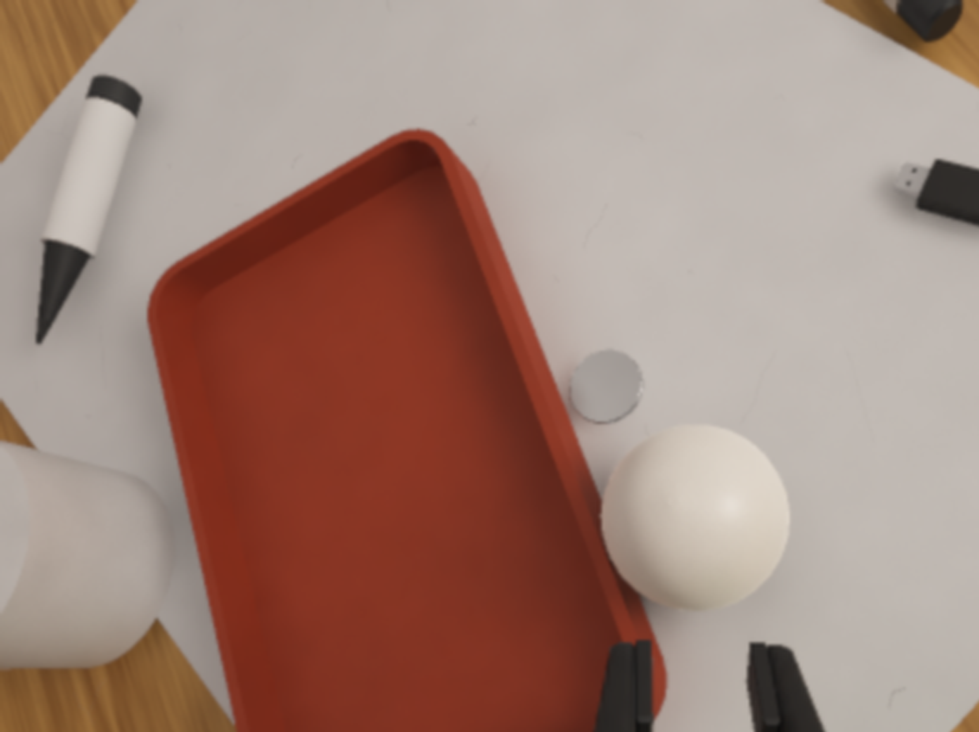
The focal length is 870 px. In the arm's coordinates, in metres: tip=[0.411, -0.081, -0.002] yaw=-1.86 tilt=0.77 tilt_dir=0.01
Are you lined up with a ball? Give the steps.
Ball: pixel (695, 517)
Going straight down, the gripper lands at: (771, 662)
Error right in the image: about -0.010 m
Error up in the image: about 0.028 m
Image right, in the arm's axes = (cos(yaw), sin(yaw)) = (cos(-1.86), sin(-1.86)) = (-0.285, -0.958)
Image up, in the arm's axes = (-sin(yaw), cos(yaw)) = (0.958, -0.285)
Move = error right * image right + error up * image up = -0.010 * (-0.285, -0.958) + 0.028 * (0.958, -0.285) = (0.030, 0.002) m
New position = tip + move = (0.411, -0.081) + (0.030, 0.002) = (0.441, -0.079) m
Distance to move = sqrt(0.030^2 + 0.002^2) = 0.030 m
Lined up (within 0.02 m)? 0.030 >= 0.02, so no
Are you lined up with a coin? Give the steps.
Coin: pixel (605, 387)
Going straight down, the gripper lands at: (771, 662)
Error right in the image: about -0.042 m
Error up in the image: about 0.072 m
Image right, in the arm's axes = (cos(yaw), sin(yaw)) = (cos(-1.86), sin(-1.86)) = (-0.285, -0.958)
Image up, in the arm's axes = (-sin(yaw), cos(yaw)) = (0.958, -0.285)
Move = error right * image right + error up * image up = -0.042 * (-0.285, -0.958) + 0.072 * (0.958, -0.285) = (0.081, 0.020) m
New position = tip + move = (0.411, -0.081) + (0.081, 0.020) = (0.492, -0.061) m
Distance to move = sqrt(0.081^2 + 0.020^2) = 0.083 m
Lined up (within 0.02 m)? 0.083 >= 0.02, so no
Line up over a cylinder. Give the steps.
Cylinder: pixel (77, 560)
Going straight down, the gripper lands at: (771, 662)
Error right in the image: about -0.182 m
Error up in the image: about 0.024 m
Image right, in the arm's axes = (cos(yaw), sin(yaw)) = (cos(-1.86), sin(-1.86)) = (-0.285, -0.958)
Image up, in the arm's axes = (-sin(yaw), cos(yaw)) = (0.958, -0.285)
Move = error right * image right + error up * image up = -0.182 * (-0.285, -0.958) + 0.024 * (0.958, -0.285) = (0.075, 0.168) m
New position = tip + move = (0.411, -0.081) + (0.075, 0.168) = (0.486, 0.087) m
Distance to move = sqrt(0.075^2 + 0.168^2) = 0.184 m
Lined up before the move (within 0.02 m)? 0.184 >= 0.02, so no
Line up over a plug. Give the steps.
Plug: pixel (963, 193)
Going straight down, the gripper lands at: (771, 662)
Error right in the image: about 0.052 m
Error up in the image: about 0.113 m
Image right, in the arm's axes = (cos(yaw), sin(yaw)) = (cos(-1.86), sin(-1.86)) = (-0.285, -0.958)
Image up, in the arm's axes = (-sin(yaw), cos(yaw)) = (0.958, -0.285)
Move = error right * image right + error up * image up = 0.052 * (-0.285, -0.958) + 0.113 * (0.958, -0.285) = (0.093, -0.082) m
New position = tip + move = (0.411, -0.081) + (0.093, -0.082) = (0.504, -0.163) m
Distance to move = sqrt(0.093^2 + (-0.082)^2) = 0.124 m
Lined up before the move (within 0.02 m)? 0.124 >= 0.02, so no
